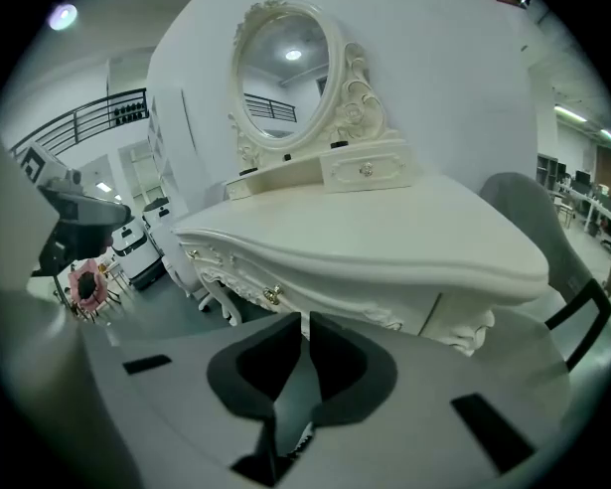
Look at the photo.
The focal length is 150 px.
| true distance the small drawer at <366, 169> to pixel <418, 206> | 0.12 metres |
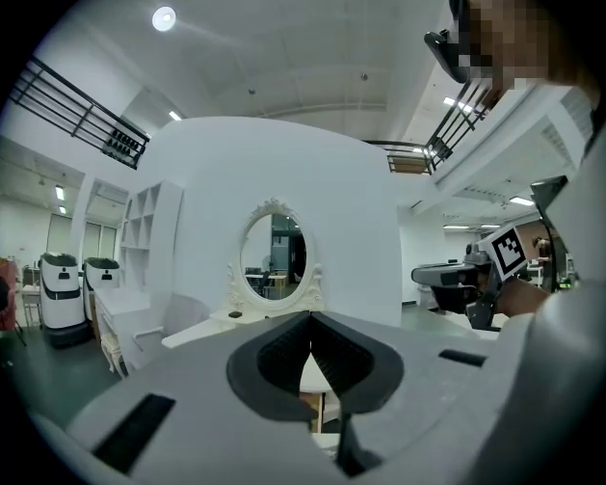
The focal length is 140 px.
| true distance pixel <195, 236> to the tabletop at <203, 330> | 0.76 metres |
